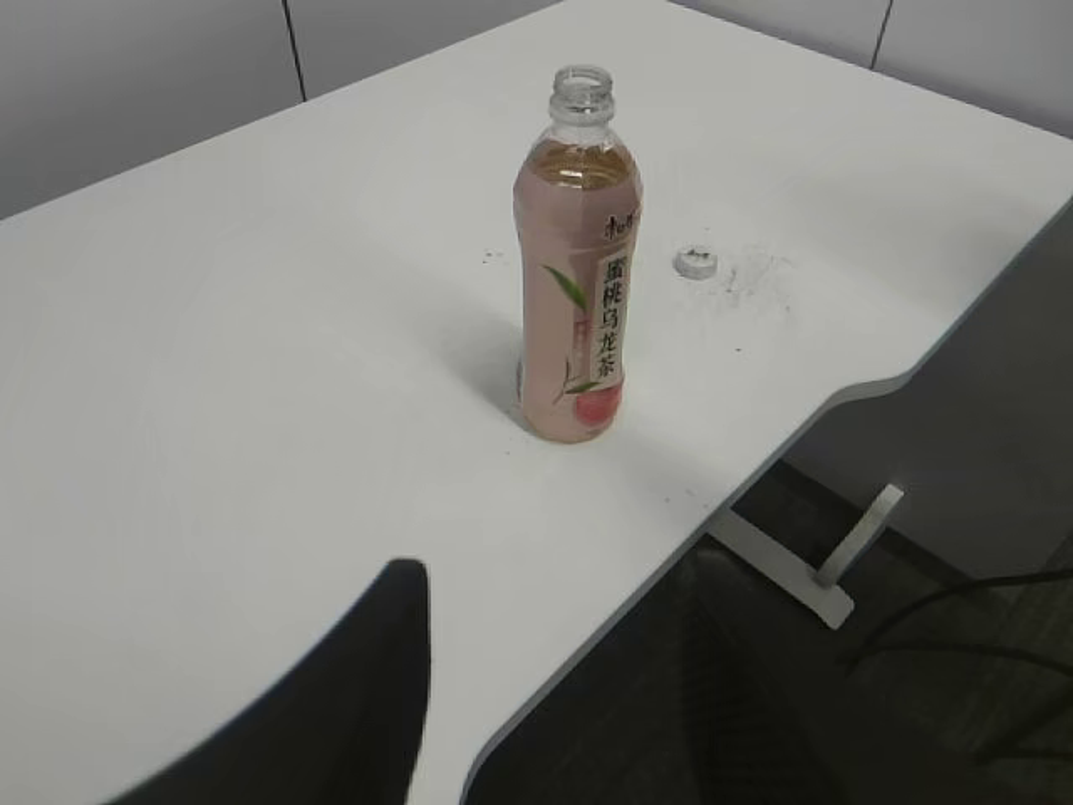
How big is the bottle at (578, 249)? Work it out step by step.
Real span ~ 20.3 cm
Edges: (578, 66), (578, 441)
Span in the image = 441 - 66 = 375 px
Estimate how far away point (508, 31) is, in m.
0.92
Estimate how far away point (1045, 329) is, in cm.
85.1
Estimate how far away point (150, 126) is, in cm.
78.6
